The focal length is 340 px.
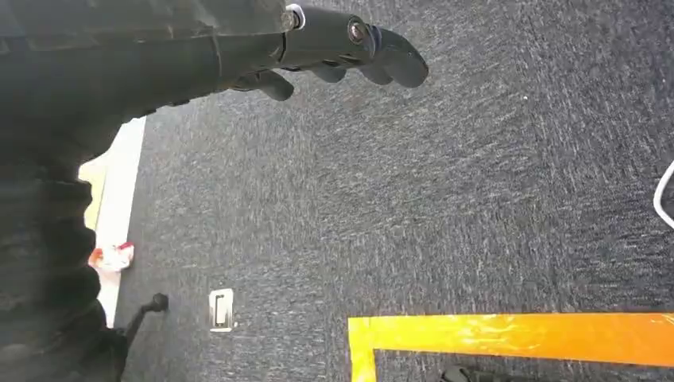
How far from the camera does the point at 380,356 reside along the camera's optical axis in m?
0.662

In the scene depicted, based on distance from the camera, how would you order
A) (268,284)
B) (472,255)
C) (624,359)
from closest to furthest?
1. (624,359)
2. (472,255)
3. (268,284)

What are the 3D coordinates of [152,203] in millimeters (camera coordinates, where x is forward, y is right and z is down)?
(1541, -868, 48)

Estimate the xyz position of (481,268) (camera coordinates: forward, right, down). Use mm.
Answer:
(566, 231, 126)

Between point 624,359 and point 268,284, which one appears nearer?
point 624,359

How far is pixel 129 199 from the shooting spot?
5.682 feet

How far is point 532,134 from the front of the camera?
56.3cm

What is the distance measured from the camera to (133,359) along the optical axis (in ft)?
4.540

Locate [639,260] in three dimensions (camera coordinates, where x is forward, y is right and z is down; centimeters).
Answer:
(44.3, 39.0, 8.9)

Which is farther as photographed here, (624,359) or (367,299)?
(367,299)

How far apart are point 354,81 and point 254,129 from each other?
0.409m

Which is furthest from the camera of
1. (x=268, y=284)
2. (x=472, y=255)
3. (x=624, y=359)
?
(x=268, y=284)

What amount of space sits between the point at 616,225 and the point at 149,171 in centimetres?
175.8

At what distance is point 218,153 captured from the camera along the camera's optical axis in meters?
1.231

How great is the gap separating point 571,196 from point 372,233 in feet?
1.200

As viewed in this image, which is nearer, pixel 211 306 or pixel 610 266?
pixel 610 266

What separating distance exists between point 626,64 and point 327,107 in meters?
0.610

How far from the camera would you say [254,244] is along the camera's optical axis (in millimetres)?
995

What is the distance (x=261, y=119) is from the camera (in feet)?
3.573

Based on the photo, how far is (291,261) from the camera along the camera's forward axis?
0.879 metres

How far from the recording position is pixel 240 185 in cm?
109.6

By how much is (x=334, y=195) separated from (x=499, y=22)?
1.621ft

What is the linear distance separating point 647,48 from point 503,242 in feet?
1.150
